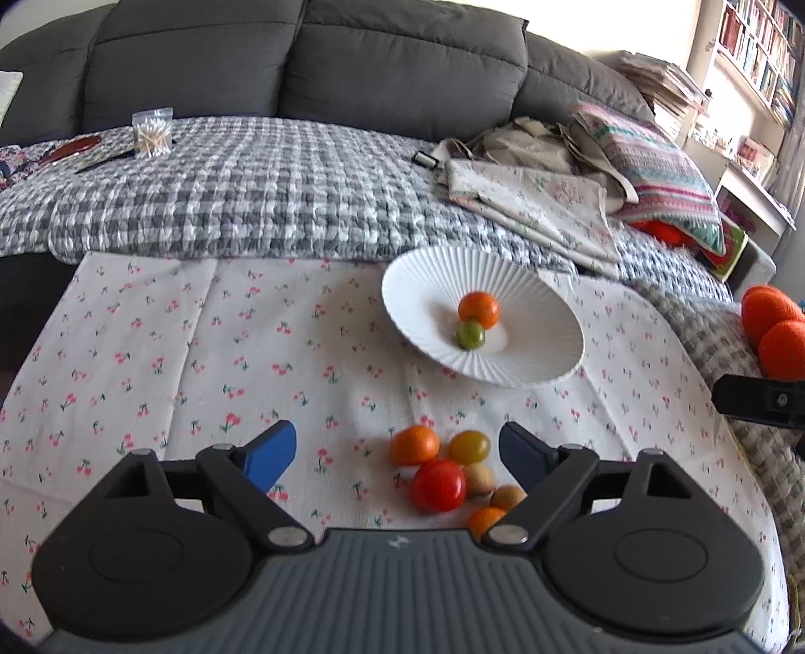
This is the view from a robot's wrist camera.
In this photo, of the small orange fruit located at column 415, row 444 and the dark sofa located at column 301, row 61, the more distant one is the dark sofa.
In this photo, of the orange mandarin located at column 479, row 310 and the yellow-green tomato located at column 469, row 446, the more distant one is the orange mandarin.
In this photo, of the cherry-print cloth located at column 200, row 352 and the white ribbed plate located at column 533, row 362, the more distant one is the white ribbed plate.
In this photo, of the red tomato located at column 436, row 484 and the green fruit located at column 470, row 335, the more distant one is the green fruit.
